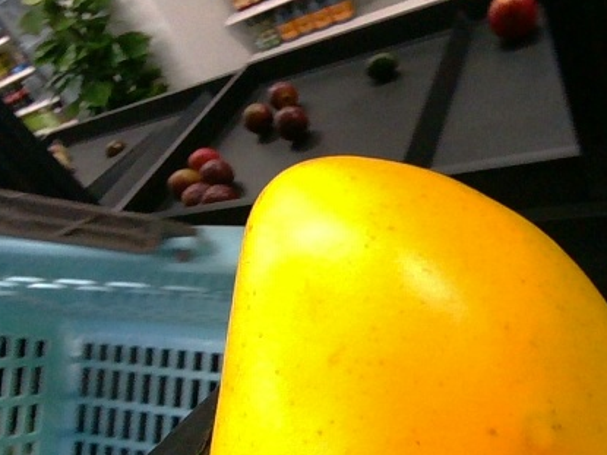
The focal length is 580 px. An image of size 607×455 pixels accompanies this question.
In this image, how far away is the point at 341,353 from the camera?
0.212 feet

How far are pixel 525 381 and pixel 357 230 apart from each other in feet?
0.09

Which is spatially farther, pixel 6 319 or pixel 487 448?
pixel 6 319

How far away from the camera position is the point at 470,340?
62mm

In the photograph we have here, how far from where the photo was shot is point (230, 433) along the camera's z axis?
0.224 ft

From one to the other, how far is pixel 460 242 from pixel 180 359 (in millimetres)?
409

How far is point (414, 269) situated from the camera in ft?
0.22

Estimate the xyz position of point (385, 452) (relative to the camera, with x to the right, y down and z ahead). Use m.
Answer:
(0.009, 0.024, 0.060)

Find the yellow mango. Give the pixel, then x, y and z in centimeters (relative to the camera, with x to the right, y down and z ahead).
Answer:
[439,395], at (1.5, 1.8, 6.1)

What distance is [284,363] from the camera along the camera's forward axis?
67 millimetres

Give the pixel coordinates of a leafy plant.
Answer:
[89,50]

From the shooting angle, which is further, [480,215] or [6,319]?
[6,319]

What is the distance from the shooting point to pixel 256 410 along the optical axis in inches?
2.61

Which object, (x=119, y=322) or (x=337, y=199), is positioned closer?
(x=337, y=199)

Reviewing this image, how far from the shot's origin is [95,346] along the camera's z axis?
459 mm

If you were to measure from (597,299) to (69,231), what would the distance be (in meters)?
0.19

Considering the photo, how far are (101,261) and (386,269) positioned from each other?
0.19 metres

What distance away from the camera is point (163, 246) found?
0.23 meters

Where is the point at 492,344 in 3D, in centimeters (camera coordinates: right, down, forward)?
(2.1, 1.3, 6.2)
